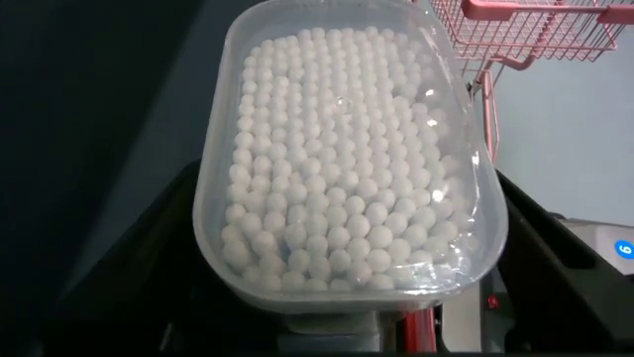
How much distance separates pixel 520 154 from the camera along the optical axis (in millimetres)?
1159

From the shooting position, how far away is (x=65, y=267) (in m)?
0.152

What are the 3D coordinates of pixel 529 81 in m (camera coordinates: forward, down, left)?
(1.303, -0.411, -0.855)

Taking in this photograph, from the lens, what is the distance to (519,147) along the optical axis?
117.1 centimetres

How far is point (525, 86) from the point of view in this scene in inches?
50.68

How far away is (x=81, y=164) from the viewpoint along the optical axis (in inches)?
6.87

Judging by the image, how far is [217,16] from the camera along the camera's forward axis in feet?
0.746

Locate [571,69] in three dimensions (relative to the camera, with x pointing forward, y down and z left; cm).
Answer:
(135.4, -47.6, -106.2)

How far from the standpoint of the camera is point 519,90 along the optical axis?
1.278 meters

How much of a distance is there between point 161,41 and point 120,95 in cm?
4.9

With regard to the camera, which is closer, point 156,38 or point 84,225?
point 84,225

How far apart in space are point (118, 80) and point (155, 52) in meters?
0.030

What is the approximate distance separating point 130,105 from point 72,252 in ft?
0.289

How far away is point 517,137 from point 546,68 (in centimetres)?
40.0

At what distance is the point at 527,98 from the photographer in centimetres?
126.1

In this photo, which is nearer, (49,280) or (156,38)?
(49,280)
